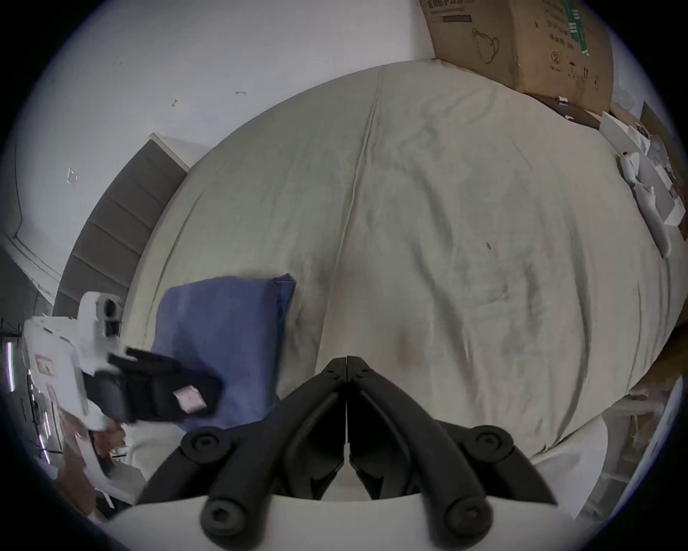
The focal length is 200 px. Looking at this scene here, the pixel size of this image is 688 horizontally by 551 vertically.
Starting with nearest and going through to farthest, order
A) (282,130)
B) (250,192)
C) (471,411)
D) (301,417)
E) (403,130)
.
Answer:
(301,417)
(471,411)
(403,130)
(250,192)
(282,130)

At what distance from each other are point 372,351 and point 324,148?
0.311 metres

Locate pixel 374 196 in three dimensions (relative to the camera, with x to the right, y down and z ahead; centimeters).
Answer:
(3.3, -8.6, 20.7)

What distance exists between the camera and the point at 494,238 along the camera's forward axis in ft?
0.468

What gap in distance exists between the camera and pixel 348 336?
0.514 ft

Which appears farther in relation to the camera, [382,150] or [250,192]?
[250,192]

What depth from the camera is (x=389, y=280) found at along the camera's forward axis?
0.164 meters

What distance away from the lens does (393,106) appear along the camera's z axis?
29.8 centimetres

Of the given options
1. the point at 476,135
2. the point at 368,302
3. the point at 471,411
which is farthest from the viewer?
the point at 476,135

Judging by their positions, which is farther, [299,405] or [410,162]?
[410,162]

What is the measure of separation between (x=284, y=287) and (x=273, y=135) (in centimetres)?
47.7

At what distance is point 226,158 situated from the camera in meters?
0.538

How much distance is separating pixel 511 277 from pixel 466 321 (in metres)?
0.054

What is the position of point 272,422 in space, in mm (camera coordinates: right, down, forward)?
(-22, 46, 51)

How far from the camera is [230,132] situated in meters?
0.811

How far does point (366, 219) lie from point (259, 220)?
6.31 inches

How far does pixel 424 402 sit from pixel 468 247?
126 mm

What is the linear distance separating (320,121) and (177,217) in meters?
0.525

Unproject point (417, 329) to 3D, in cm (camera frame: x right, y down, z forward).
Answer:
(5.4, 3.9, 14.0)

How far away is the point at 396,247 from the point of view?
173mm

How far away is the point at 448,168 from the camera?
0.620 feet

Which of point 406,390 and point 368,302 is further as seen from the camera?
point 368,302

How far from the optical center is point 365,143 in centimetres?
25.9
